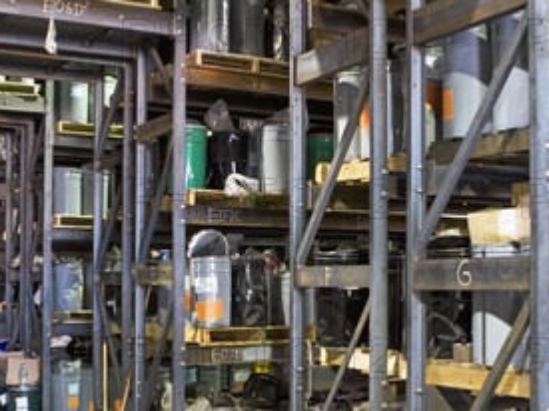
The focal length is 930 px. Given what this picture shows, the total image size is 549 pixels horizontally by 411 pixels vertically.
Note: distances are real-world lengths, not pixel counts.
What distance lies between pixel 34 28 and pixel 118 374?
292 cm

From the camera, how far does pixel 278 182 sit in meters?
6.97

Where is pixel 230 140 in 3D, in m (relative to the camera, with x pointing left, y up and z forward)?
(0.33, 0.49, 7.12)

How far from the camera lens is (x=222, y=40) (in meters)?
7.21

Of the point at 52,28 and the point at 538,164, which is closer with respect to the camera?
the point at 538,164

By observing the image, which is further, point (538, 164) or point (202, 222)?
point (202, 222)

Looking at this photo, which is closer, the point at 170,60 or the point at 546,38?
the point at 546,38

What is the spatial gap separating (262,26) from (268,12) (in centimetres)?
19

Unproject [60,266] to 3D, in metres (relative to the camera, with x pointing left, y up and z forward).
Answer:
(2.37, -0.68, 10.44)

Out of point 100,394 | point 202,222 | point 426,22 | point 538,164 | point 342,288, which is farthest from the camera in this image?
point 100,394

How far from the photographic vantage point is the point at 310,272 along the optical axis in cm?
488

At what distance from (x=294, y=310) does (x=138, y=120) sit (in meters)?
3.17

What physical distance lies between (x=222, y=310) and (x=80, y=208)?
13.7ft

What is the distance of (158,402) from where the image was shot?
7.52 metres

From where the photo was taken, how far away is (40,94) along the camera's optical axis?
10.6m

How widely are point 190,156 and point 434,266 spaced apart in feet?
10.8

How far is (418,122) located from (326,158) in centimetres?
269

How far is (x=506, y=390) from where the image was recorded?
11.9 feet

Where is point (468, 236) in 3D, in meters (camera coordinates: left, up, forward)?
(-0.92, -0.15, 4.36)

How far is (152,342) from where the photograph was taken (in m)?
7.78

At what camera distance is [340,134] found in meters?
4.98

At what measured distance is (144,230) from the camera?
7.44 m

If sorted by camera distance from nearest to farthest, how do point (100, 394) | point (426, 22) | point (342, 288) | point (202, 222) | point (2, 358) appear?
point (426, 22), point (342, 288), point (202, 222), point (100, 394), point (2, 358)
